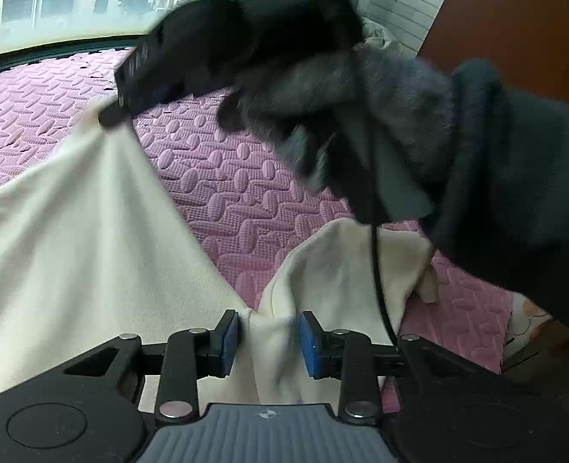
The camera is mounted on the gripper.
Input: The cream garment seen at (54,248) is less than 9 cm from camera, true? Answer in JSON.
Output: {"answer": false}
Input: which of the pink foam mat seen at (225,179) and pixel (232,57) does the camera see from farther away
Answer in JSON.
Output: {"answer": "pink foam mat seen at (225,179)"}
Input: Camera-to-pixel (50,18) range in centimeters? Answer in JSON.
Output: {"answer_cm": 35.2}
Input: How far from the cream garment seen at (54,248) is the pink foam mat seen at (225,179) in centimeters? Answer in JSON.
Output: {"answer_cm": 15.5}
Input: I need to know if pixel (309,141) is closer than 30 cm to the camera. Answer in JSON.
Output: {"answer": true}
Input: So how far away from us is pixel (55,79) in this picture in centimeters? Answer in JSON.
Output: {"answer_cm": 31.9}
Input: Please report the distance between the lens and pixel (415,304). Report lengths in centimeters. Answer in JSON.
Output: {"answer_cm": 23.2}
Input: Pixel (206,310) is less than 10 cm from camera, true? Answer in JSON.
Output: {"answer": false}
